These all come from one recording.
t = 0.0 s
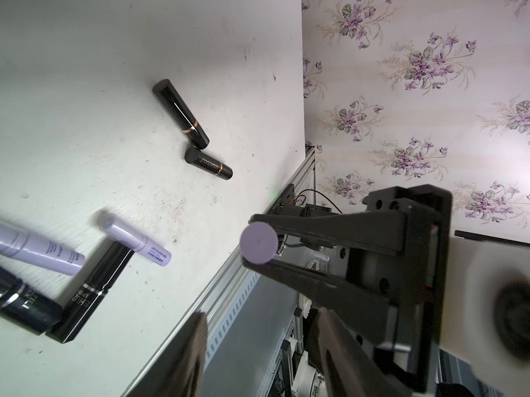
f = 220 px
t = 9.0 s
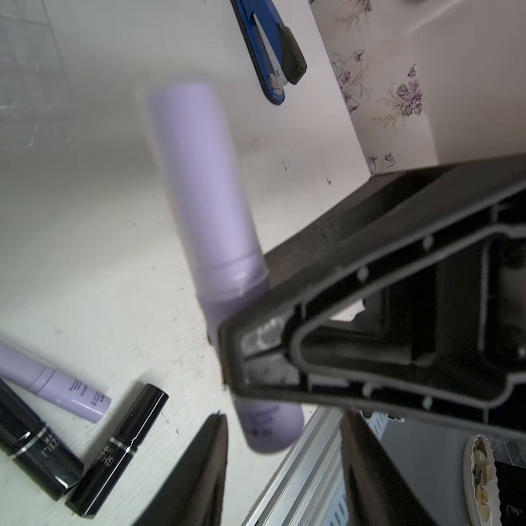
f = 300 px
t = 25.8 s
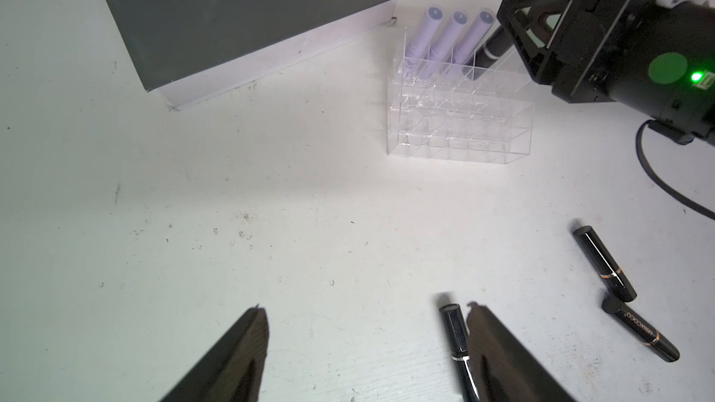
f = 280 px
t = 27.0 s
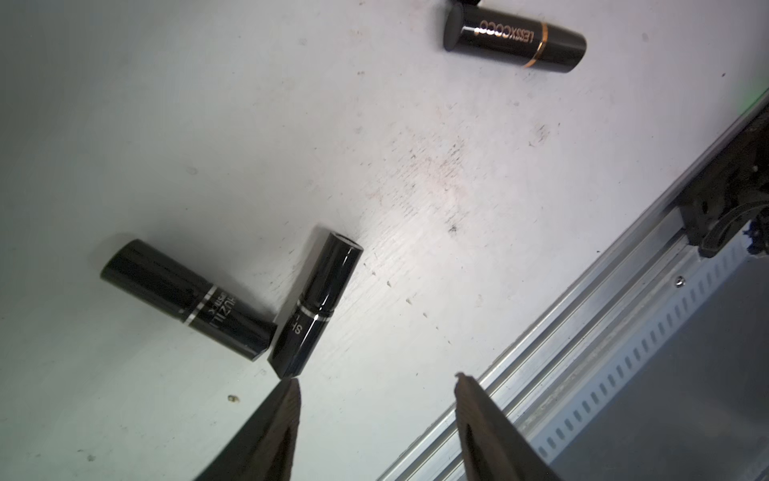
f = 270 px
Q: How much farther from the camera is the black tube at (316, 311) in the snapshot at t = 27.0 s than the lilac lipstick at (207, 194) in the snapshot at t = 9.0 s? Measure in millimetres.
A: 82 mm.
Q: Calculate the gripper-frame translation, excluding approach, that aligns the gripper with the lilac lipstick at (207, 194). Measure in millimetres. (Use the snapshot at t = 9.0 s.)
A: Left: 15 mm / up: 73 mm.
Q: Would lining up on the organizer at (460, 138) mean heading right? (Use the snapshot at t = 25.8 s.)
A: Yes.
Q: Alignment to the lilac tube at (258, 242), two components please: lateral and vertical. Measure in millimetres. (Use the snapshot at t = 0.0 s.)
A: Left: 3 mm / up: 27 mm.
